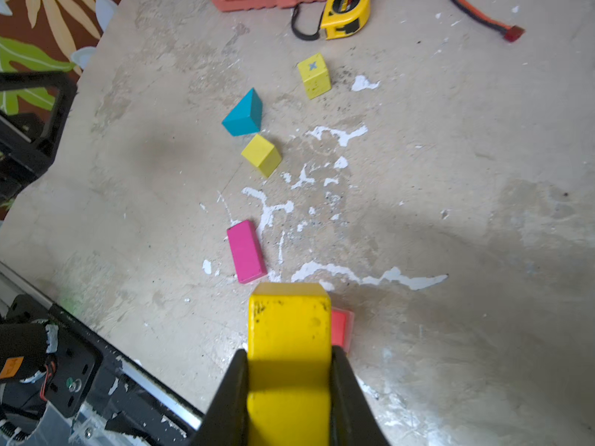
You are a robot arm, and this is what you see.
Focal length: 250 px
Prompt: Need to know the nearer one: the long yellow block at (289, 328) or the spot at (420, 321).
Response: The long yellow block at (289, 328).

